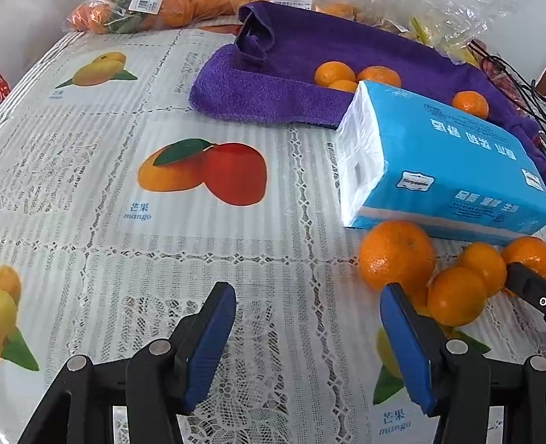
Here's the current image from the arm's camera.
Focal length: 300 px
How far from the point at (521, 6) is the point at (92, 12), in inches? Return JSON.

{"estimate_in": 21.2}

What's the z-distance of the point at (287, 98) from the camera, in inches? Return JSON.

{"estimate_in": 7.7}

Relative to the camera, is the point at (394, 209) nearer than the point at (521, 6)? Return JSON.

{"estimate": true}

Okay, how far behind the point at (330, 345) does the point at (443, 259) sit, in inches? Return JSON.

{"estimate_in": 1.5}

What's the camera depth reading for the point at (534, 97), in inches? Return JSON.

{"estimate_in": 13.8}

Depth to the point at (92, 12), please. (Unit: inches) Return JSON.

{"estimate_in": 10.1}

